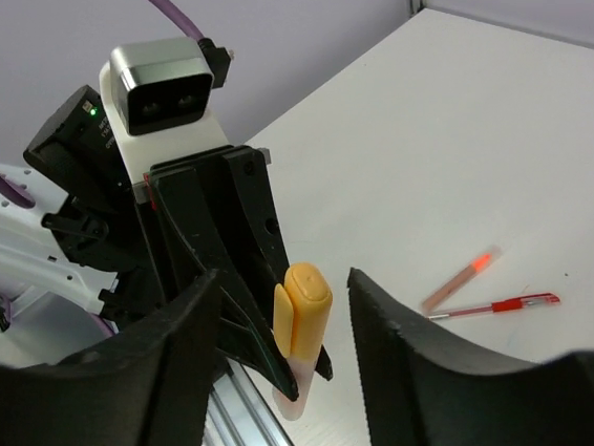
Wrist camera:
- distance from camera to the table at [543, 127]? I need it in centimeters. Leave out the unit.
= 57.5
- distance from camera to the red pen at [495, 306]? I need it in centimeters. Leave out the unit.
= 45.0
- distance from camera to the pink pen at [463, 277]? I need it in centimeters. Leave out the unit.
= 48.1
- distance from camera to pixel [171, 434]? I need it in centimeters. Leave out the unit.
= 8.8
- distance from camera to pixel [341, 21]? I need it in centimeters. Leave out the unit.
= 81.4
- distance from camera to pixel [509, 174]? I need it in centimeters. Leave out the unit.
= 54.7
